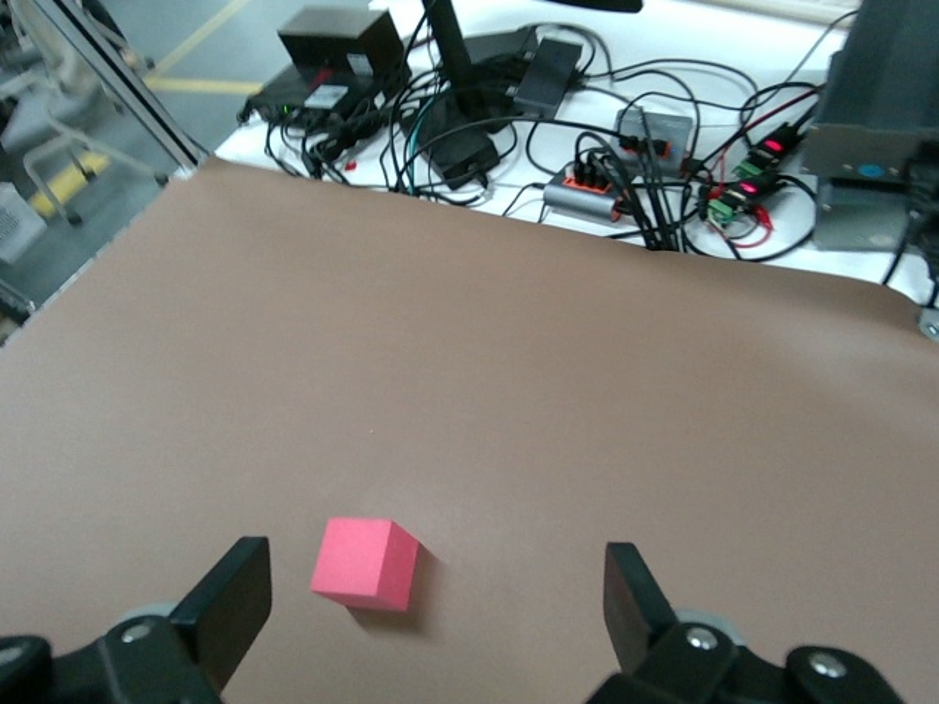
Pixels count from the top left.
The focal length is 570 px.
(1) How close are the fingertips to the pink cube, distance-wise?
Solution: approximately 30.1 centimetres
